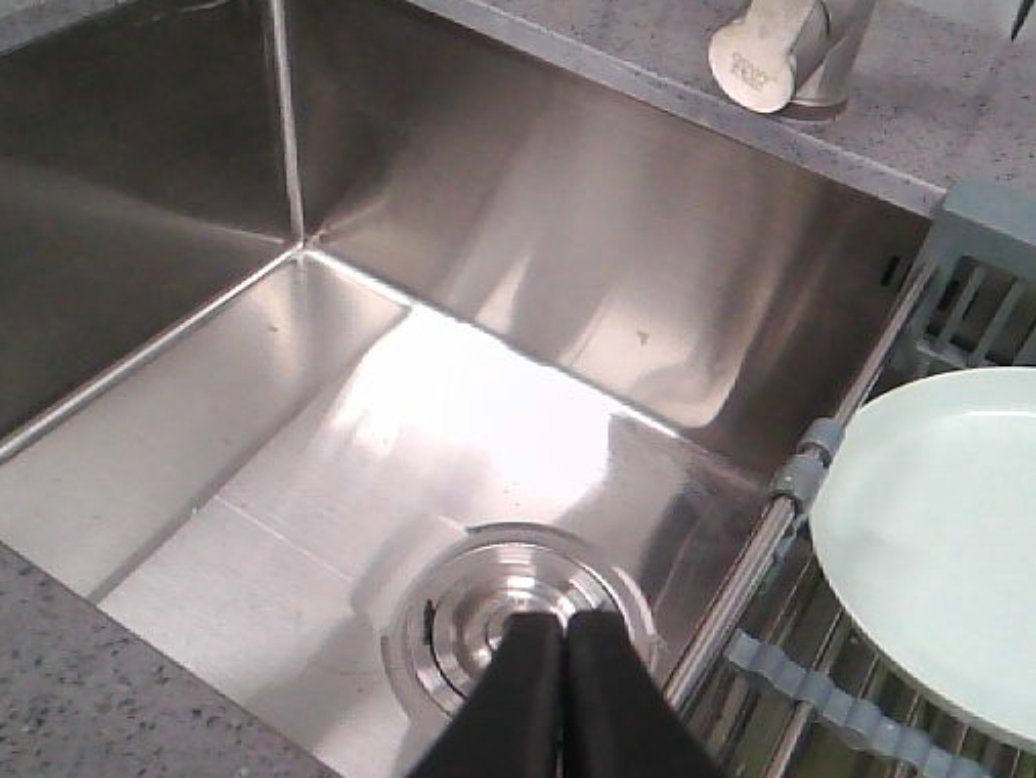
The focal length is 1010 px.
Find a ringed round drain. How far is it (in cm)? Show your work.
Position in the image: (512, 568)
Edge pixels: (404, 636), (628, 579)
Size in the image = √((628 - 404)² + (636 - 579)²) = 231 px
True size ≈ 11.9 cm
Depth = focal length × true size / size in the image = 1010 × 11.9 / 231 = 52.0 cm
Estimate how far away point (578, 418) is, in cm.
60.2
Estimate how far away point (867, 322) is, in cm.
49.0
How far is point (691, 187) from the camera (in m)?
0.50
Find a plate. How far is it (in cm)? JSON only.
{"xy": [1016, 525], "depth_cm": 38.5}
